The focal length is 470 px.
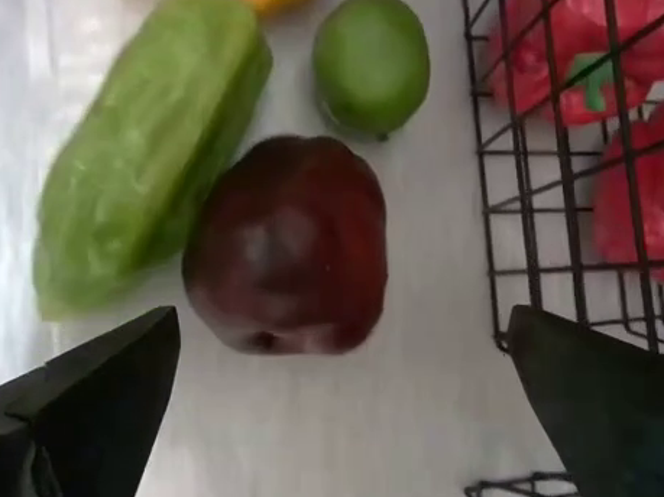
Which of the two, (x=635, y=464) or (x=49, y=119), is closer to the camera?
(x=635, y=464)

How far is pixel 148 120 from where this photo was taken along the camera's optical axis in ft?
0.44

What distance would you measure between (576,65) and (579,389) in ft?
0.52

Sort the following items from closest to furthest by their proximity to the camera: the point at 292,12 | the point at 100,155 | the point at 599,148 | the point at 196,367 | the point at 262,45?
the point at 100,155, the point at 262,45, the point at 196,367, the point at 292,12, the point at 599,148

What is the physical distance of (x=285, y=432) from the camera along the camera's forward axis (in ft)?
0.61

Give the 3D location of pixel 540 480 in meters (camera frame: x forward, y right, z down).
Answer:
(0.219, 0.095, 0.106)

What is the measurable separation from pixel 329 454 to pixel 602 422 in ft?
0.43

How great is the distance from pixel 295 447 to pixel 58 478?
0.14m

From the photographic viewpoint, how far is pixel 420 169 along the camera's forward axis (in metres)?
0.22

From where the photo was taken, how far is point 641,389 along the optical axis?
0.07 m

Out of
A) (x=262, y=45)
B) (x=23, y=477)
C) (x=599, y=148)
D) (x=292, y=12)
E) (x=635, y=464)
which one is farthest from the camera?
(x=599, y=148)

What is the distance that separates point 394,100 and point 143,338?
0.12 metres

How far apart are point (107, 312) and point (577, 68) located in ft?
0.69

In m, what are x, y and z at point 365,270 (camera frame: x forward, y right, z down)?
(0.137, 0.009, 0.007)

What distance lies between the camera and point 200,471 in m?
0.18

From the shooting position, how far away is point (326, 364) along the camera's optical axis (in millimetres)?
194

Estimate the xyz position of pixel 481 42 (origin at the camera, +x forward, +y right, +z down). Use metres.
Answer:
(0.232, 0.072, -0.100)

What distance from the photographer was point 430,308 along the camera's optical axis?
21.1 centimetres

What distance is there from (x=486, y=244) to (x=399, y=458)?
0.10m

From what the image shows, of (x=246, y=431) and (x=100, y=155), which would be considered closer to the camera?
(x=100, y=155)

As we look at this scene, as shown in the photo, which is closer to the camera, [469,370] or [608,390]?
[608,390]

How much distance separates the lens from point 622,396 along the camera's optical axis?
7.6cm

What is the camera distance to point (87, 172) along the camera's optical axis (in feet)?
0.42
